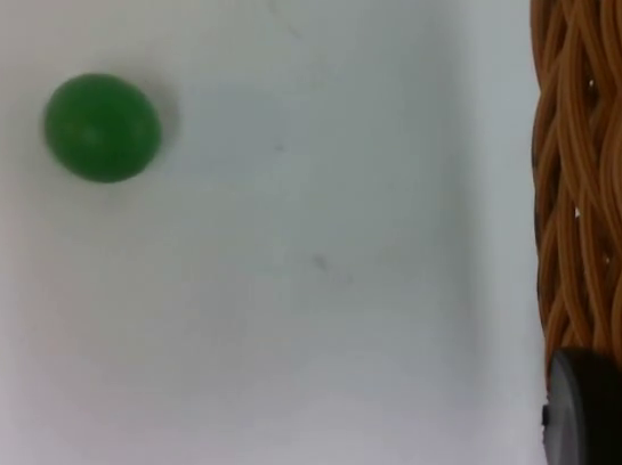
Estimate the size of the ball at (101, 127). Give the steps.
True size ≈ 4.2 cm
Opposite edges: (78, 176), (125, 81)
Size in the image = √((125 − 78)² + (176 − 81)²) = 106 px
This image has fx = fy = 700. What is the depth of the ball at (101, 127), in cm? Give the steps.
Distance = focal length × true size ÷ size in the image = 700 × 4.2 ÷ 106 = 27.7 cm
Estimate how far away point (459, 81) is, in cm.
38.3
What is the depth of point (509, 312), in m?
0.379
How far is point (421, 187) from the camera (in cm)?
36.5
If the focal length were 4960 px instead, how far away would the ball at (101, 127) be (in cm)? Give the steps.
Distance = focal length × true size ÷ size in the image = 4960 × 4.2 ÷ 106 = 196.5 cm
